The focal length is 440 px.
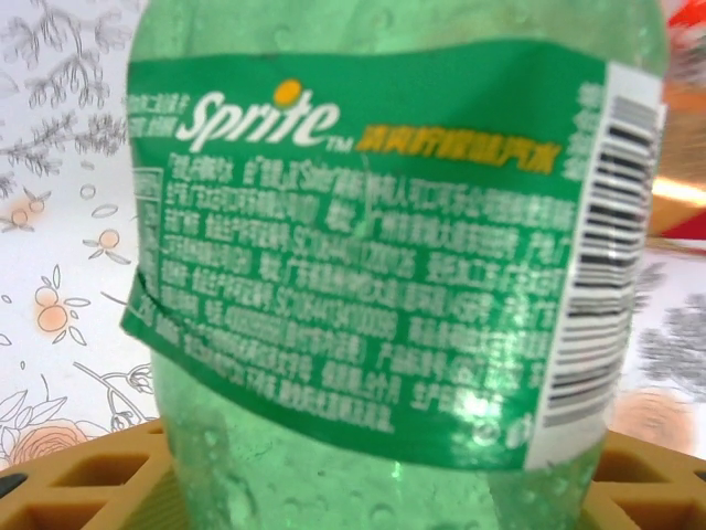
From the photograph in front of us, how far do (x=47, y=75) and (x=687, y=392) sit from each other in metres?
0.32

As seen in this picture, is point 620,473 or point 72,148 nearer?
point 620,473

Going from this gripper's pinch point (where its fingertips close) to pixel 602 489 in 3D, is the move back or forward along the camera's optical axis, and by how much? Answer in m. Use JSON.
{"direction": "back", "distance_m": 0.035}

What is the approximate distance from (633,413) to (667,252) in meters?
0.07

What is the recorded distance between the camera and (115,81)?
7.46 inches

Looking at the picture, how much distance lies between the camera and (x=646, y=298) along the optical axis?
19.2 centimetres

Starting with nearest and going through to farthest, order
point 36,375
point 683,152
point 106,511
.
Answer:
point 106,511, point 683,152, point 36,375

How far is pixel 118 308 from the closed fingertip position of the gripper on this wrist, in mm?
141

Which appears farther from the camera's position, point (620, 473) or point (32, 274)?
point (32, 274)

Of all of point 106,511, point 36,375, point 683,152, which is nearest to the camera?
point 106,511

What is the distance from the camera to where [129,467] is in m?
0.07

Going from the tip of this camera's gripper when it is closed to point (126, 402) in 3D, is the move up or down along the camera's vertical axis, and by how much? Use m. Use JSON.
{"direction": "down", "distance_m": 0.025}

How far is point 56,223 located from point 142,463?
16.1 centimetres

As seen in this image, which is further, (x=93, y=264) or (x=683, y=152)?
(x=93, y=264)

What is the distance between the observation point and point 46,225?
0.19 m

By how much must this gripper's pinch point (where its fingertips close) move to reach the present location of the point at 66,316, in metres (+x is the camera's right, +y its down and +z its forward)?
(-0.125, -0.012, 0.095)

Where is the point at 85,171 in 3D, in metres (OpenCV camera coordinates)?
(-0.116, -0.041, 0.189)

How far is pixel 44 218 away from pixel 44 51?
7.3cm

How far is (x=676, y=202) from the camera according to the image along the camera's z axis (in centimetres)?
13.8

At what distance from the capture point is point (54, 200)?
18.9cm

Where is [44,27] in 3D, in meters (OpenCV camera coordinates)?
(-0.134, -0.105, 0.189)

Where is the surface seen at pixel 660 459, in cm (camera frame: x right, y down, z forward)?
(4.8, 3.0, 6.5)

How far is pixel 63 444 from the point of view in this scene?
0.19 metres

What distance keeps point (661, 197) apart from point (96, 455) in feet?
0.55

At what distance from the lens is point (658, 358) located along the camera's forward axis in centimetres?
19.2

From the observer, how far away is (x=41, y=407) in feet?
0.62

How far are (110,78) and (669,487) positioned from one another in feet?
0.75
